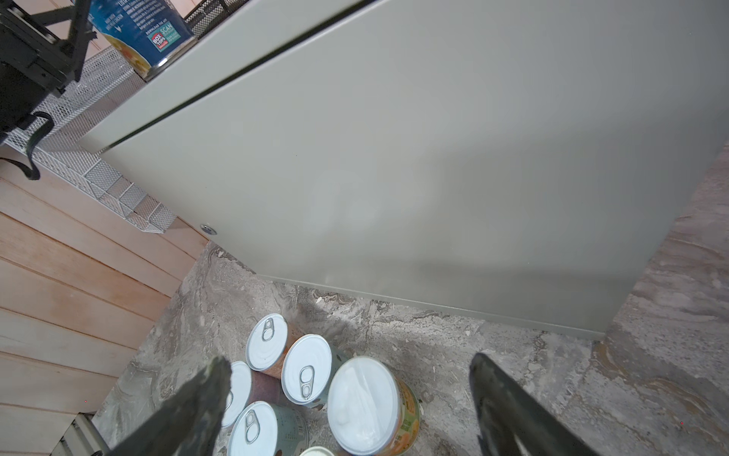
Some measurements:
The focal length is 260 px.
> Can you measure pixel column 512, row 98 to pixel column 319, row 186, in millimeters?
144
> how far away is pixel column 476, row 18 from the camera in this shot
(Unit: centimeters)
9.7
